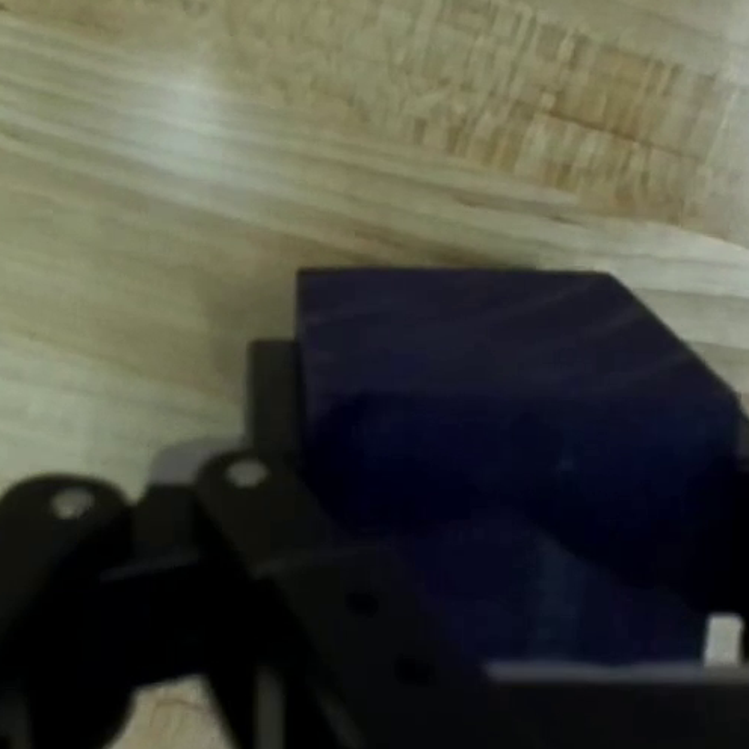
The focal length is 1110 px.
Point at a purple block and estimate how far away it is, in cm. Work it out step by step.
Location: (512, 381)
Edges: (303, 459), (744, 472)
Size in pixels = √((744 - 303)² + (472 - 459)²) = 441 px
Actual size ≈ 5.4 cm
Depth = focal length × actual size / size in pixels = 1110 × 5.4 / 441 = 13.6 cm
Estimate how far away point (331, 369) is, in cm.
13.7
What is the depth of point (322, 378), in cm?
13.4
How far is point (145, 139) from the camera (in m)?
0.182
